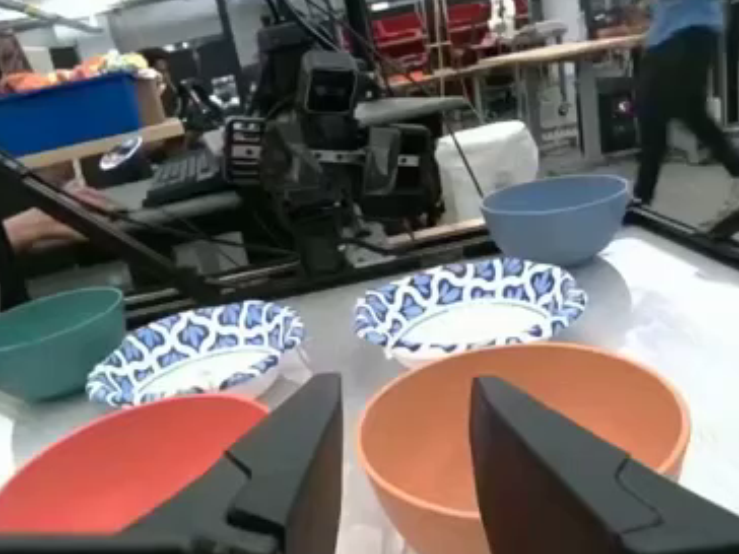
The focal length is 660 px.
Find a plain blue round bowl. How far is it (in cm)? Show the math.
Location: (557, 216)
Endpoints: (486, 220), (622, 220)
Size in pixels = 622 - 486 = 136 px
Real size ≈ 13.4 cm
Depth = focal length * real size / size in pixels = 660 * 13.4 / 136 = 65.0 cm
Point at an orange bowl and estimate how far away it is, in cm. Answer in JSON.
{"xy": [620, 400], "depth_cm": 32.7}
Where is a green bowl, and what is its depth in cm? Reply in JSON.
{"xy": [37, 348], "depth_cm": 58.9}
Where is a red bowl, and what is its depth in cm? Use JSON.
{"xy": [126, 461], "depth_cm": 38.7}
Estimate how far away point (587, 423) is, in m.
0.342
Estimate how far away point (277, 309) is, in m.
0.589
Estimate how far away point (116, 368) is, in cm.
57.4
